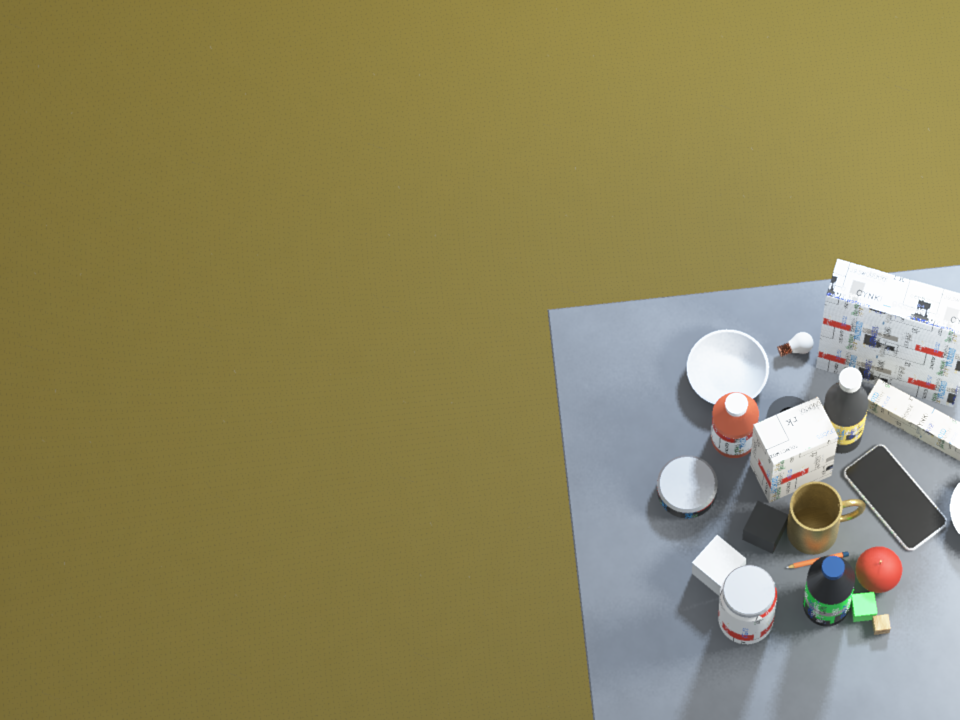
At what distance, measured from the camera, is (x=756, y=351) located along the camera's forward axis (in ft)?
14.842

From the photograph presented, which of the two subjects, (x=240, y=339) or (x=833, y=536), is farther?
(x=240, y=339)

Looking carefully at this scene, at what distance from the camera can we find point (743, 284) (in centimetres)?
544.5

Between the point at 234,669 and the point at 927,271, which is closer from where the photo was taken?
the point at 927,271

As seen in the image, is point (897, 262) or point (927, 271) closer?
point (927, 271)

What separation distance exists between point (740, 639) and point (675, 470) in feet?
0.848

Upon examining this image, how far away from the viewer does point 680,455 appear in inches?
177.10

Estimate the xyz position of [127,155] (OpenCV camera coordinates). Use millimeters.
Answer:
(-622, -361, 5588)

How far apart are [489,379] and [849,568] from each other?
4.091ft

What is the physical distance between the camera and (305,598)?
17.349 feet

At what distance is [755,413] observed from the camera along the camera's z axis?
440.3cm

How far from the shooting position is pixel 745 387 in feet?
14.842

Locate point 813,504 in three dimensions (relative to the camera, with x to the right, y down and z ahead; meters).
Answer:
(0.468, 0.203, 4.445)

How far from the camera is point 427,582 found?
528.7 centimetres

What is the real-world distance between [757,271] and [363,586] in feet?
2.858

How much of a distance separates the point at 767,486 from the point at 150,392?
1399 millimetres

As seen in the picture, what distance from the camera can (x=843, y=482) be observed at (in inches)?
176.08

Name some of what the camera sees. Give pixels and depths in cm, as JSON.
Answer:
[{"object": "mug", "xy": [818, 517], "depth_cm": 445.2}, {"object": "bottle", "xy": [734, 424], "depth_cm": 439.0}]
